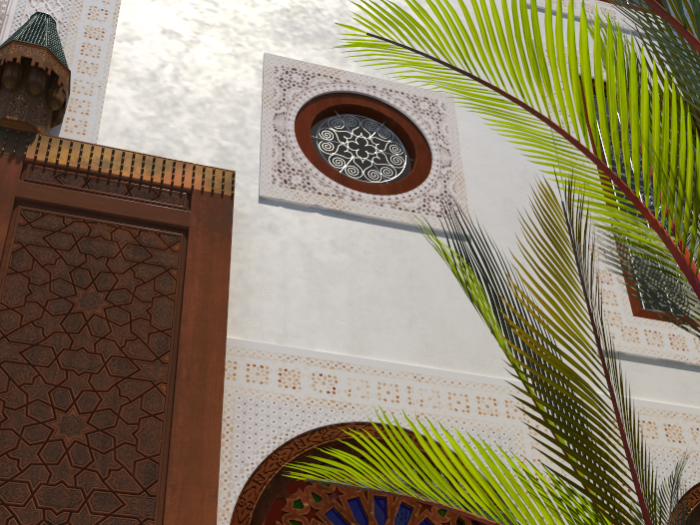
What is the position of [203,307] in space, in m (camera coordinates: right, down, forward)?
(-0.31, 0.10, 1.87)

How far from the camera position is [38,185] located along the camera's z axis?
1953 mm

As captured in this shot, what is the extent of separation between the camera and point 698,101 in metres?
1.25

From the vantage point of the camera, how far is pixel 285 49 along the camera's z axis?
104 inches

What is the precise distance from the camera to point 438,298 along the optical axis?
2.19 m

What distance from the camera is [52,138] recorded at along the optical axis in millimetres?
2052

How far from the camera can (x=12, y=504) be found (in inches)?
57.9

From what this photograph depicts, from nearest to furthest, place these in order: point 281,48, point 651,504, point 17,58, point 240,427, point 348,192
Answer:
point 651,504, point 240,427, point 17,58, point 348,192, point 281,48

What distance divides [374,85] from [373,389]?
3.43 feet

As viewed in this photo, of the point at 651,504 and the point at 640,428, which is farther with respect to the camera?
the point at 640,428

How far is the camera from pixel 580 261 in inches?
46.3

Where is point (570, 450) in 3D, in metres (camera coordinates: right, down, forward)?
(0.29, 0.24, 1.12)

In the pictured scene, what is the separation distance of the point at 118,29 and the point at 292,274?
892 millimetres

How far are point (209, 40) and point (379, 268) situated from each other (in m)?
0.86

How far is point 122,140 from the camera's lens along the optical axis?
222 cm

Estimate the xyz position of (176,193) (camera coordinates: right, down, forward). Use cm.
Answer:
(-40, -16, 206)

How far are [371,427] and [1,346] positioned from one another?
78 cm

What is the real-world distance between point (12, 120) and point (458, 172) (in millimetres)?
1164

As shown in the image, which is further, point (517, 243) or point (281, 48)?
point (281, 48)

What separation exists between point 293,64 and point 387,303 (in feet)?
2.73

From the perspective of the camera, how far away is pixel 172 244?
6.44 feet

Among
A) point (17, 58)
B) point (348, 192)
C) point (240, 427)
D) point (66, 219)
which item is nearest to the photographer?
point (240, 427)

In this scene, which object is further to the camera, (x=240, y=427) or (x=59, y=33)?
(x=59, y=33)
